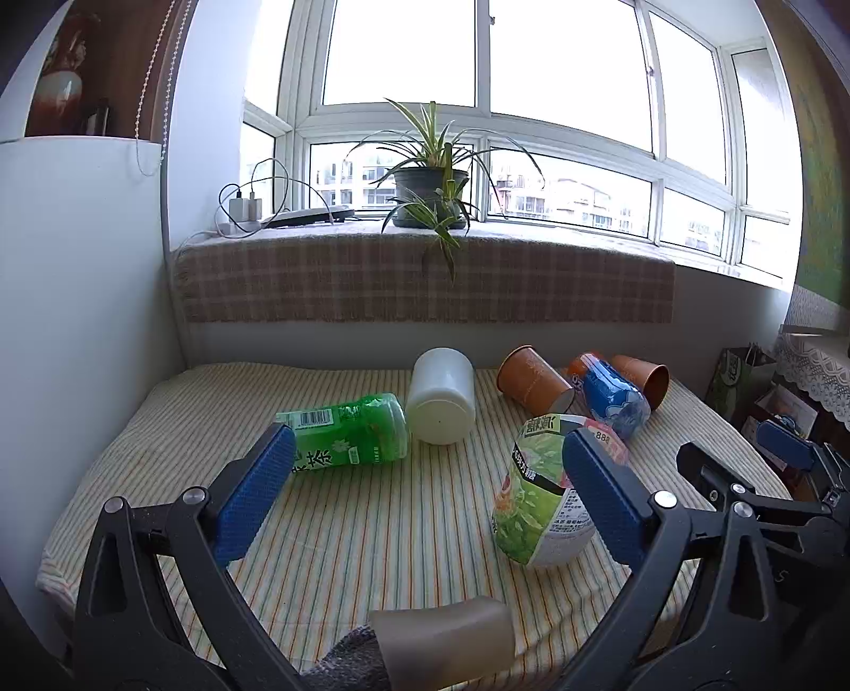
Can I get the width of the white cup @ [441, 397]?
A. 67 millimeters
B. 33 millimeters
A

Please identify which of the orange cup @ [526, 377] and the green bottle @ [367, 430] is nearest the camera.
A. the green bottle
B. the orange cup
A

